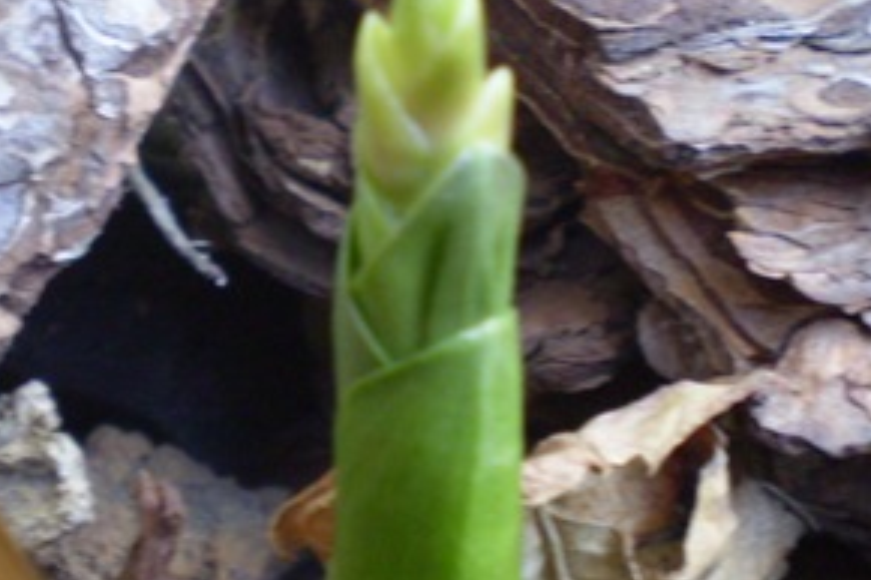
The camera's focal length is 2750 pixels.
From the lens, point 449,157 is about one hundred twenty millimetres away.
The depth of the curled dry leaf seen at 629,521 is one hundred sixty-two millimetres.
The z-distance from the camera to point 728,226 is one hundred sixty-nine millimetres.
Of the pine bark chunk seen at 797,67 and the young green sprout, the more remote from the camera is the pine bark chunk.
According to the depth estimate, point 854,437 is one hundred sixty-four millimetres from the camera.
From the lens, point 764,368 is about one hundred sixty-seven millimetres away.
